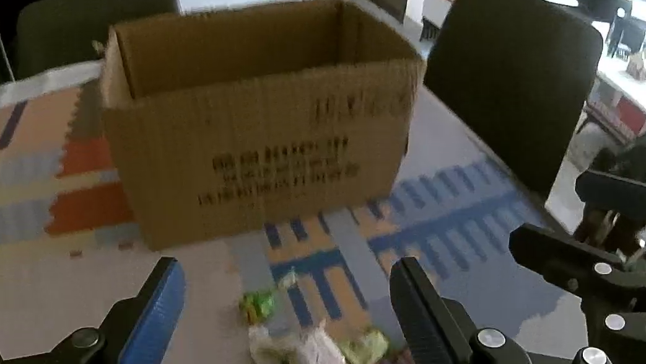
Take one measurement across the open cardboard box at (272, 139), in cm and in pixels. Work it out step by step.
Physical size ≈ 20.6 cm
Edge pixels: (246, 5), (288, 221)
Size in pixels = sqrt((288 - 246)^2 + (221 - 5)^2) = 220 px
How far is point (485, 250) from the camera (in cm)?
31.3
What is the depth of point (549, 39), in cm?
59.1
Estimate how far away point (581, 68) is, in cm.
54.0
